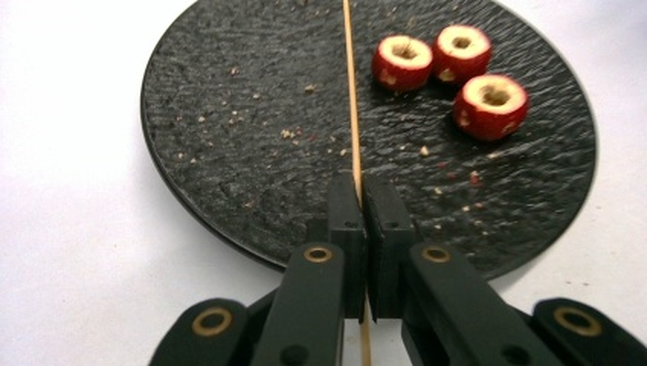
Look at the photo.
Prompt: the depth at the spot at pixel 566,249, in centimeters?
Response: Roughly 14.1 centimeters.

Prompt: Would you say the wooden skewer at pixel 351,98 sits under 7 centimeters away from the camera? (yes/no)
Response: no

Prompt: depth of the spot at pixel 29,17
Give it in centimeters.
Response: I'd say 19.9 centimeters.

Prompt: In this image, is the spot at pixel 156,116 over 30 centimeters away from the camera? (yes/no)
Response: no

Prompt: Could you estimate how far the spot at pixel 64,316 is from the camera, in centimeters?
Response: It's 11.6 centimeters away.

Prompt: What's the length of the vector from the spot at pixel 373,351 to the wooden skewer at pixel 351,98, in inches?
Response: Roughly 4.4 inches in a straight line.

